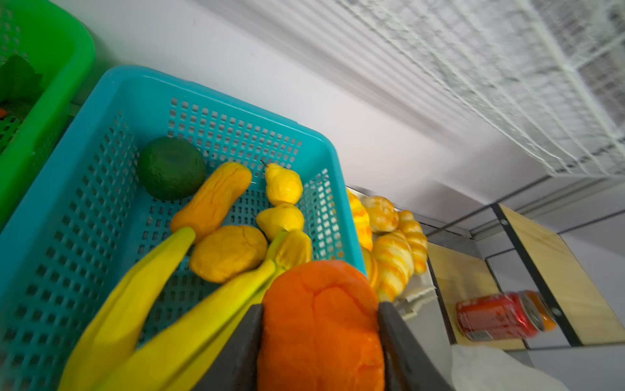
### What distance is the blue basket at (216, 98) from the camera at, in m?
0.258 meters

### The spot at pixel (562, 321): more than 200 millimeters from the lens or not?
Yes

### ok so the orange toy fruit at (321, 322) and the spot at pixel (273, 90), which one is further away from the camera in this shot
The spot at pixel (273, 90)

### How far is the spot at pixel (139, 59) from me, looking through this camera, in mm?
262 millimeters

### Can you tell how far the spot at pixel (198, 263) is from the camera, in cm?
22.0 centimeters

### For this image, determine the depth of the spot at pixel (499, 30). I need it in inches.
4.6 inches

